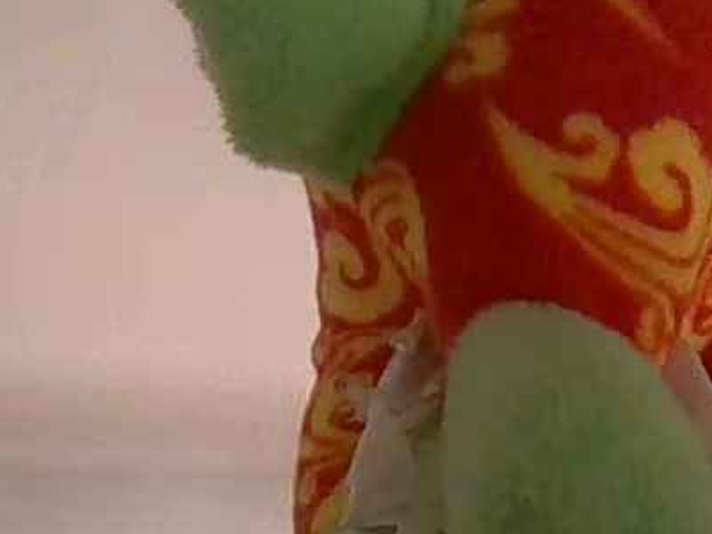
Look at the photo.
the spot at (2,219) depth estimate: 14.2 inches
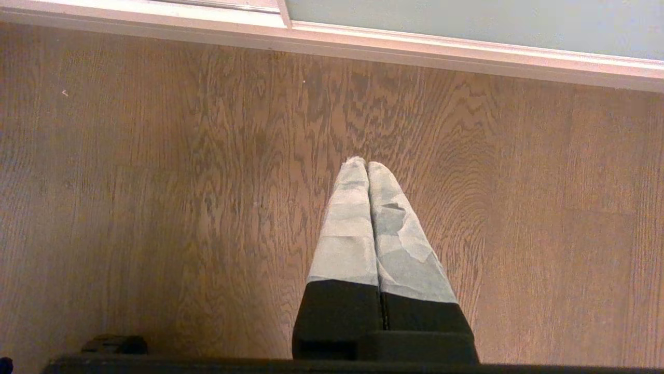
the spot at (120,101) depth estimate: 23.0 inches
